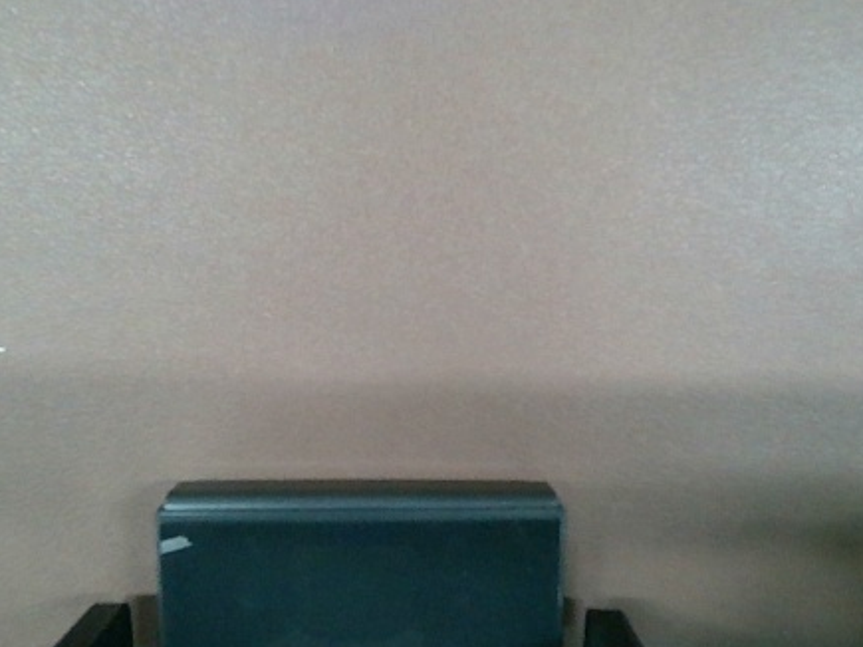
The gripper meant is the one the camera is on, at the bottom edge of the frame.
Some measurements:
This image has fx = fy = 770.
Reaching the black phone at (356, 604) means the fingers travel 0 millimetres to the left, 17 millimetres up and 25 millimetres back.
